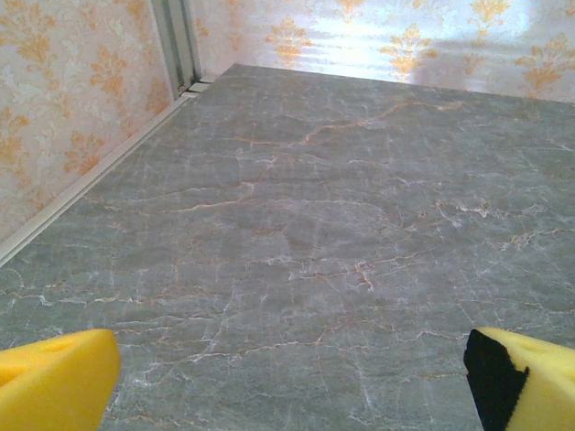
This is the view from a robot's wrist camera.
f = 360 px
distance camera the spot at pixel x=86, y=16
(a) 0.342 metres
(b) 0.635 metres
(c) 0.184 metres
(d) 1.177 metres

a

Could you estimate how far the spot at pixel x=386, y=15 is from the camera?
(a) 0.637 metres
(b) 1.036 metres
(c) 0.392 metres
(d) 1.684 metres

c

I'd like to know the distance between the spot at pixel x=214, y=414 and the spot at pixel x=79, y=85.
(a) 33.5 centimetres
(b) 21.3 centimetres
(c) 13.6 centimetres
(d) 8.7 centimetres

a

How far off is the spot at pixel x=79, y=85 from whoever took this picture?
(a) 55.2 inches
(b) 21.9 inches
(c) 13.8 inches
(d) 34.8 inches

c

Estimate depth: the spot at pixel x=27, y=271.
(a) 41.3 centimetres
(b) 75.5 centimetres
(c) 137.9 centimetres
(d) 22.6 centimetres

d

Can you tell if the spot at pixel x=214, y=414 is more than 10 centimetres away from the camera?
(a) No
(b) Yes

b

